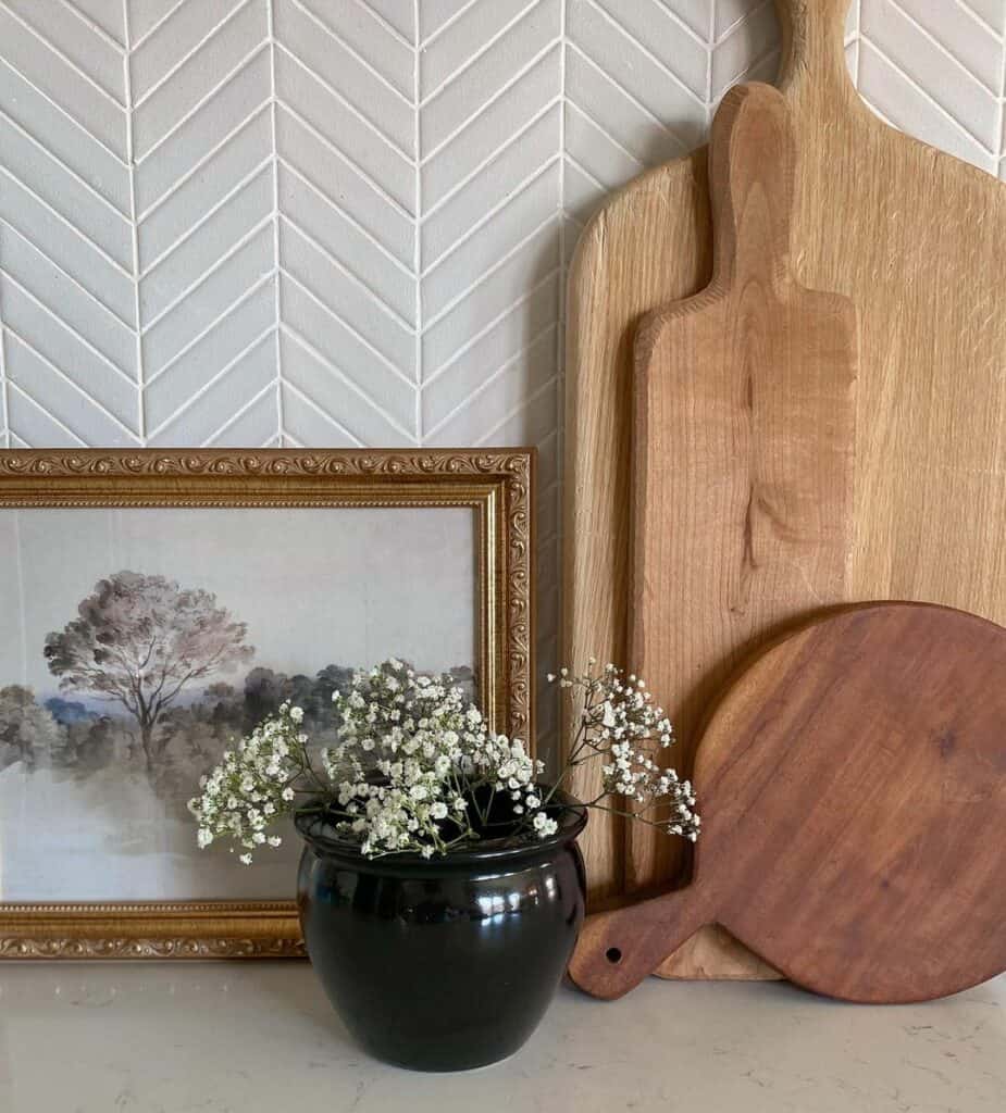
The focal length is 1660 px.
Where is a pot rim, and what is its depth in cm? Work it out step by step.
Position in the image: (462, 855)
Opposite edges: (309, 845), (585, 825)
Span in pixels = sqrt((585 - 309)**2 + (845 - 825)**2) = 277 px
True span ~ 13.1 cm
Distance = focal length * true span / span in pixels = 1660 * 13.1 / 277 = 78.5 cm
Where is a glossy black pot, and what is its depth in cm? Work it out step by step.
Position in the image: (443, 940)
Opposite edges: (309, 954), (581, 923)
Span in pixels = sqrt((581 - 309)**2 + (954 - 923)**2) = 274 px
True span ~ 12.9 cm
Distance = focal length * true span / span in pixels = 1660 * 12.9 / 274 = 78.2 cm
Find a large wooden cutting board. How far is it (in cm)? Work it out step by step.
Position in the image: (740, 429)
Opposite edges: (640, 859), (773, 90)
Span in pixels = sqrt((773 - 640)**2 + (859 - 90)**2) = 780 px
True span ~ 40.4 cm
Distance = focal length * true span / span in pixels = 1660 * 40.4 / 780 = 86.0 cm
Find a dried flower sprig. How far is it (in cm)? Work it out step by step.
Position in the image: (439, 771)
Opposite edges: (202, 784), (671, 743)
Span in pixels = sqrt((671 - 202)**2 + (784 - 743)**2) = 471 px
True span ~ 23.3 cm
Distance = focal length * true span / span in pixels = 1660 * 23.3 / 471 = 82.1 cm
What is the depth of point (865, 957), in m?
0.857
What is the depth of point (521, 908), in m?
0.782
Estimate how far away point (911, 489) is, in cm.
87.3
